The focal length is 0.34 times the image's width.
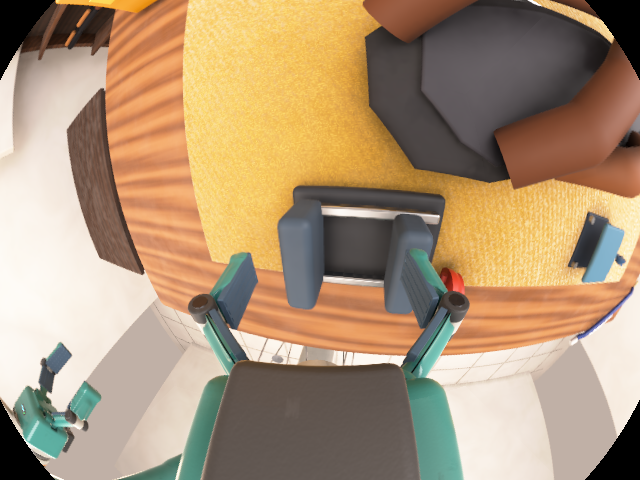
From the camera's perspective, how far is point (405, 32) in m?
0.087

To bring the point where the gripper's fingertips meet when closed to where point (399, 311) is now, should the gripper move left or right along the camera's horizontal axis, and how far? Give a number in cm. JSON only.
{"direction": "right", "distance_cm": 7.0}

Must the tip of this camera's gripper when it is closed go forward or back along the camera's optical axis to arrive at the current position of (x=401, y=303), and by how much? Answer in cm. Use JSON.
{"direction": "forward", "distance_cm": 4.7}

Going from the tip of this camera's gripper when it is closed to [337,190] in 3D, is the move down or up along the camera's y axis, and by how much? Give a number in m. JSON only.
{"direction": "up", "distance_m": 0.065}

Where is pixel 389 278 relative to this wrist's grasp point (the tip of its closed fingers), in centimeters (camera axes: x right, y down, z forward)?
(5.8, 1.8, 5.2)

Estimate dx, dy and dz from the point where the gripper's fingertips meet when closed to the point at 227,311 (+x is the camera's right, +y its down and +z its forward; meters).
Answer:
(-0.052, 0.019, -0.037)

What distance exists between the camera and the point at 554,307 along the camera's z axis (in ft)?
0.735

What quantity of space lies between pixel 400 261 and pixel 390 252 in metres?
0.033

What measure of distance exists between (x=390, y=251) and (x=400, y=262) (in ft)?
0.110

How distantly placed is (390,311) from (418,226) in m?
0.085

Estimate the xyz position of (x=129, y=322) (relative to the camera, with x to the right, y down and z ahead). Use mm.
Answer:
(-1713, 742, 1297)

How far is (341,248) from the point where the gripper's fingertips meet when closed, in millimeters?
102

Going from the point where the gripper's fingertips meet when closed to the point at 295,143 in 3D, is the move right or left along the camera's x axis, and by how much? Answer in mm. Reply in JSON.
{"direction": "left", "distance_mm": 30}

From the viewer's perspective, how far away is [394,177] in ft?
0.659

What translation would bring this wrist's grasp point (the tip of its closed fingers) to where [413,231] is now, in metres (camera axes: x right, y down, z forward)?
(0.067, -0.023, 0.020)

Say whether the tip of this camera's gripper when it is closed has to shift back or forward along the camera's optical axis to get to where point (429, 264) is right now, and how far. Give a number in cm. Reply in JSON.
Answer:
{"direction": "back", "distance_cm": 2.4}

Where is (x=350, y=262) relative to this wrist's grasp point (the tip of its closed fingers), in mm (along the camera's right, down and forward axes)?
(29, 9, 106)

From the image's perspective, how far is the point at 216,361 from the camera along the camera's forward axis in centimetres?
203.6

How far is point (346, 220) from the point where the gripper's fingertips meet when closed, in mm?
94

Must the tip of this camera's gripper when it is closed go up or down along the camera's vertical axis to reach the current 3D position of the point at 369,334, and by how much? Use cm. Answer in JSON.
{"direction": "down", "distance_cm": 13.8}
